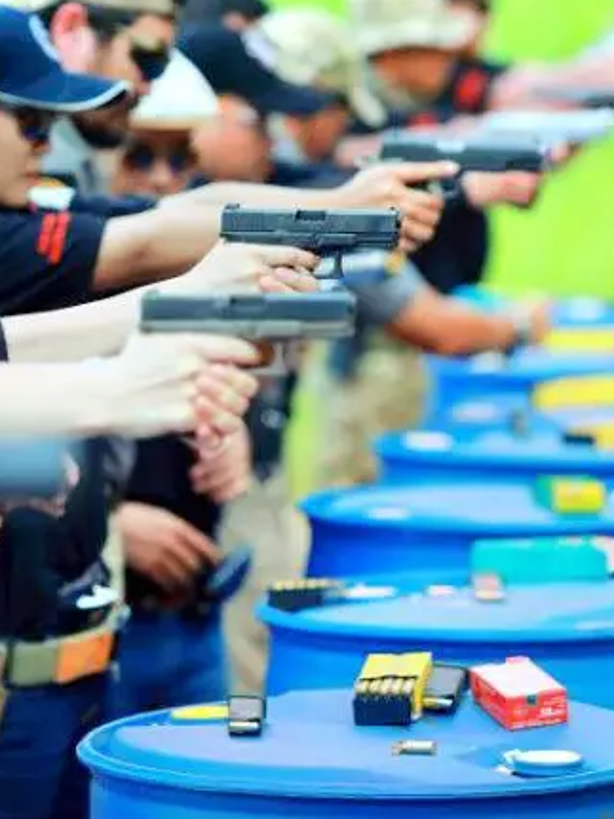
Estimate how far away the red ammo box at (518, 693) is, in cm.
560.2
